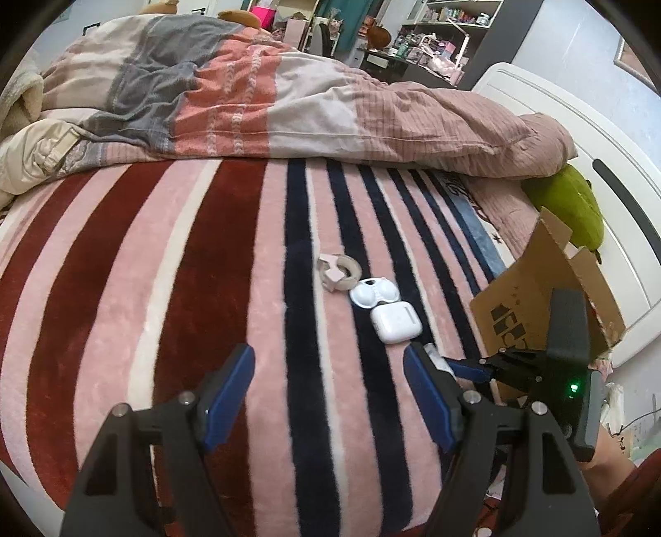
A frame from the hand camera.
Quick one: depth of pixel column 255, row 309? Answer in a sentence. It's roughly 218 millimetres from the lens.
Estimate the distance from the camera to pixel column 517, row 302. Answer in a sentence. The depth is 241 millimetres.
camera to pixel column 508, row 382 distance pls
Tell me briefly. Looks like 179 millimetres.
More than 100 millimetres between the camera and pixel column 306, row 419? True or false? true
What is the distance between the camera and pixel column 260, row 457? Tell me briefly. Depth: 145 millimetres.
Please tell me the depth of pixel column 370, row 80 as seen from the camera. Tell me briefly. Close to 444 millimetres.
